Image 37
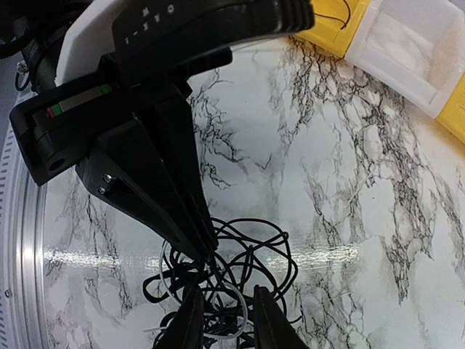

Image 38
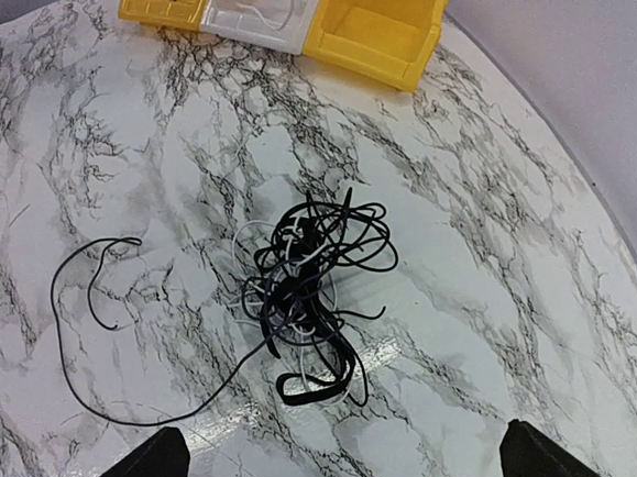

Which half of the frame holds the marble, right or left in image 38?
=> Left.
